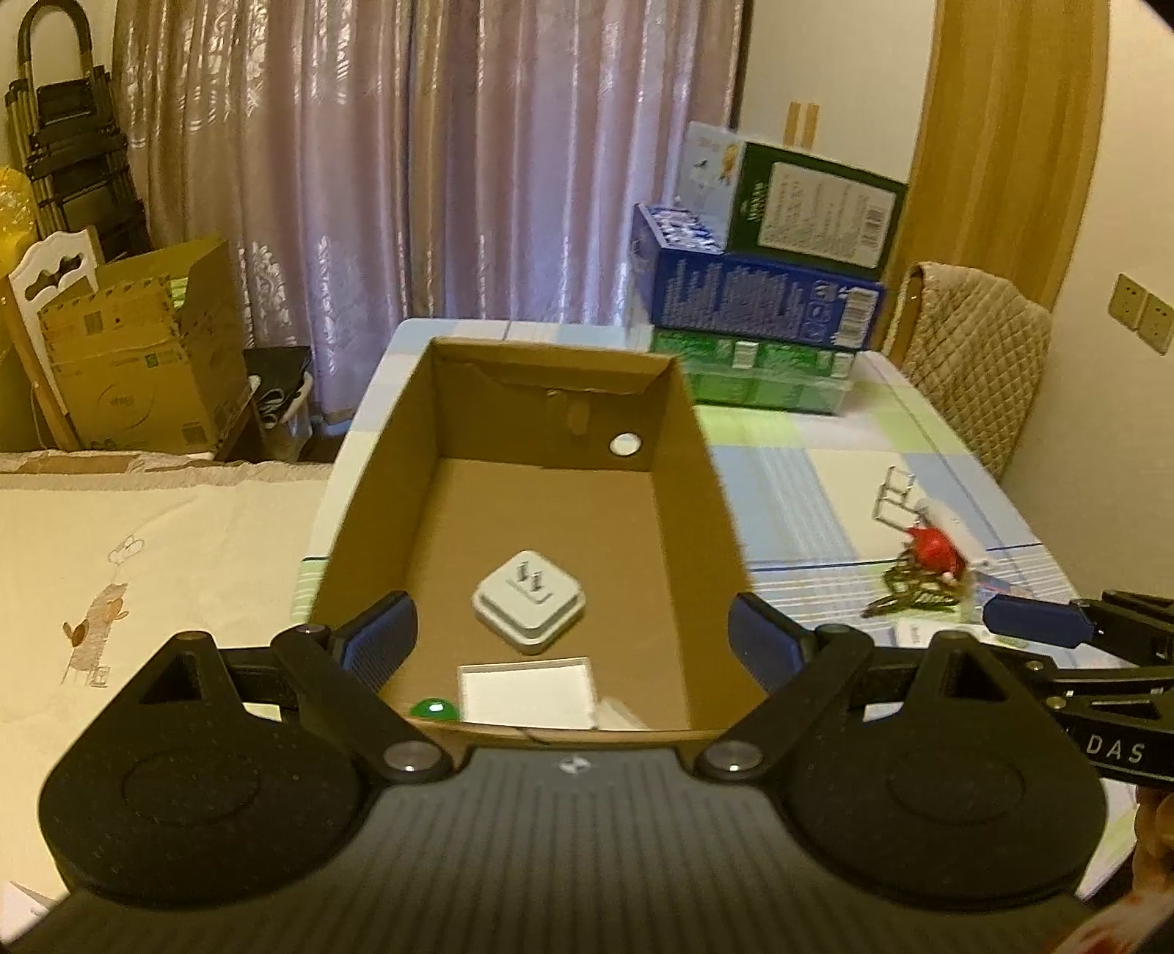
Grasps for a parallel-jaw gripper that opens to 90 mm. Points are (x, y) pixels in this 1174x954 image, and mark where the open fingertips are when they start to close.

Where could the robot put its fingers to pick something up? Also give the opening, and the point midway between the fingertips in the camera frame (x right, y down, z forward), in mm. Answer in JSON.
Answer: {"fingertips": [[508, 658], [594, 592]], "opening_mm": 85, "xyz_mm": [-15, 111, 377]}

